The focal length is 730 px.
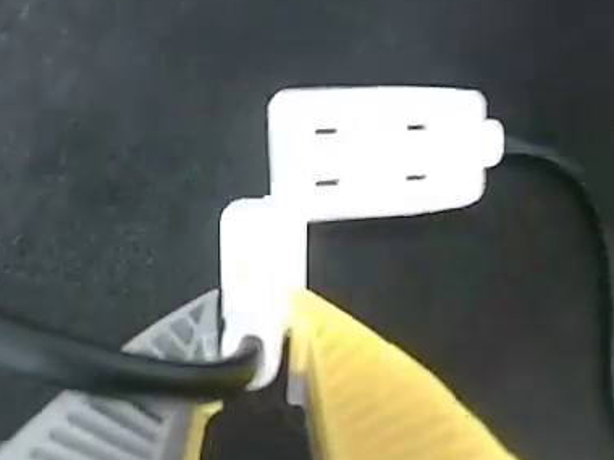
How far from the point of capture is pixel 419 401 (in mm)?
103

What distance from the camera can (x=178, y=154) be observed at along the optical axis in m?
0.18

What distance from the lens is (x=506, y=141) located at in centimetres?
19.8

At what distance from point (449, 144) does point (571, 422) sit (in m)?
0.11

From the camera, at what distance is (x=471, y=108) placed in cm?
17.4

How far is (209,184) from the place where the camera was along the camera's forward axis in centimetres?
18.4

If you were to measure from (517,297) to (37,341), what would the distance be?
159 millimetres

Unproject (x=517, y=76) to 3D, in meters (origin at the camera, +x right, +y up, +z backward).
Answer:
(0.056, 0.041, -0.194)

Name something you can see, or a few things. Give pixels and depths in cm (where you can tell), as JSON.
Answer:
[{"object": "white outlet socket", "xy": [382, 154], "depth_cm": 16.8}, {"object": "black cloth", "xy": [28, 15], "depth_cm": 16.4}, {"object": "white plug", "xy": [265, 259]}]

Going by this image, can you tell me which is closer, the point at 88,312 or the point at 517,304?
the point at 88,312

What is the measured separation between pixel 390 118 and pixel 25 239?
9.2cm

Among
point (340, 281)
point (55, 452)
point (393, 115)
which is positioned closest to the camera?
point (55, 452)

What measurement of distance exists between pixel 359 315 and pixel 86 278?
0.07m

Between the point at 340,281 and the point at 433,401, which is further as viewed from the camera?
the point at 340,281

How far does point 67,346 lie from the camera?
0.281ft

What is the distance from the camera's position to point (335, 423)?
0.10 metres

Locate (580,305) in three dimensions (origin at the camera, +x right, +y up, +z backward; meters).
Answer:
(0.080, -0.022, -0.218)

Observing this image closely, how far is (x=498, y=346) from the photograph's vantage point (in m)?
0.22
